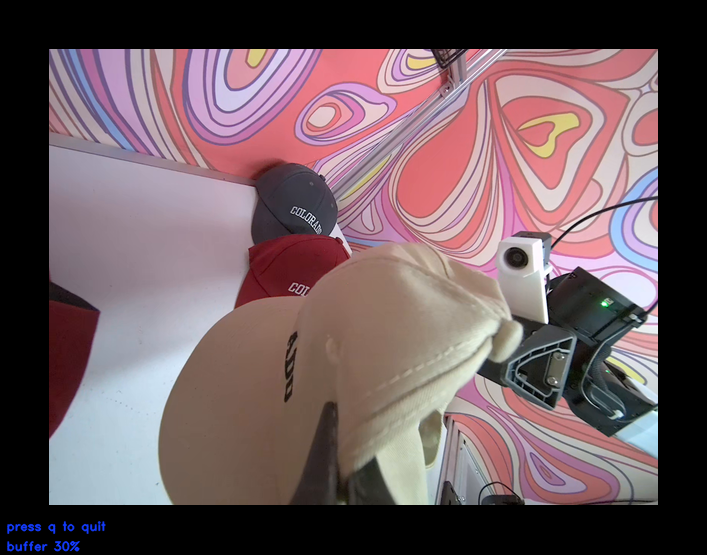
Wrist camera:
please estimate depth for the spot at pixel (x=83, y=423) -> Approximately 19.6 centimetres
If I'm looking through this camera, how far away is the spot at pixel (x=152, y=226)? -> Approximately 31.5 centimetres
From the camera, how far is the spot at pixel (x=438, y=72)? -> Approximately 61.8 centimetres
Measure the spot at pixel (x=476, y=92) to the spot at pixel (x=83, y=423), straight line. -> Approximately 89.1 centimetres
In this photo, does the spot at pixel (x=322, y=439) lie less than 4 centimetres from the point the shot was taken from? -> No
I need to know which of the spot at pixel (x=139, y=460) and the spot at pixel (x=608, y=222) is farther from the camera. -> The spot at pixel (x=608, y=222)
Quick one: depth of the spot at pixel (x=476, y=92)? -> Approximately 65.9 centimetres
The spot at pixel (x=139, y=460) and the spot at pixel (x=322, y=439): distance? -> Approximately 25.0 centimetres
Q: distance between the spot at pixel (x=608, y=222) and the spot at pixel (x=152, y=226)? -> Approximately 85.3 centimetres
